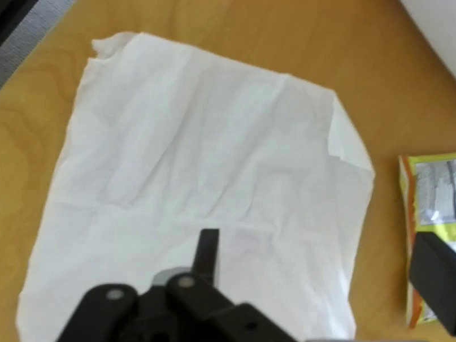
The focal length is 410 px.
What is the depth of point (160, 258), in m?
0.25
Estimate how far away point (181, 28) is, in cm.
24.7
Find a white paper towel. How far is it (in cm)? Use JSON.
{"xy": [214, 144], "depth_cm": 25.4}
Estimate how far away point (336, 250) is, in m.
0.28
